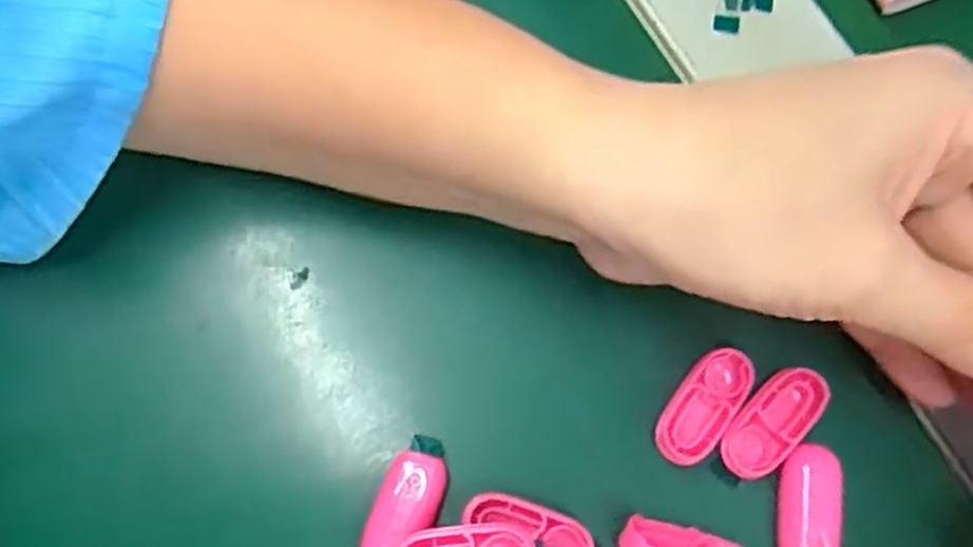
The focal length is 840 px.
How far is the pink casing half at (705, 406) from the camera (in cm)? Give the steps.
Opposite edges: (741, 351), (669, 462)
Real size: about 3.5 cm
Size in the image = sqrt((741 - 669)^2 + (462 - 351)^2) = 132 px
Depth = focal length * real size / size in the image = 840 * 3.5 / 132 = 22.3 cm
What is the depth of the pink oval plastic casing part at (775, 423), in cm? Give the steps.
Opposite edges: (818, 372), (730, 473)
Real size: about 3.6 cm
Size in the image = sqrt((818 - 730)^2 + (473 - 372)^2) = 134 px
Depth = focal length * real size / size in the image = 840 * 3.6 / 134 = 22.6 cm
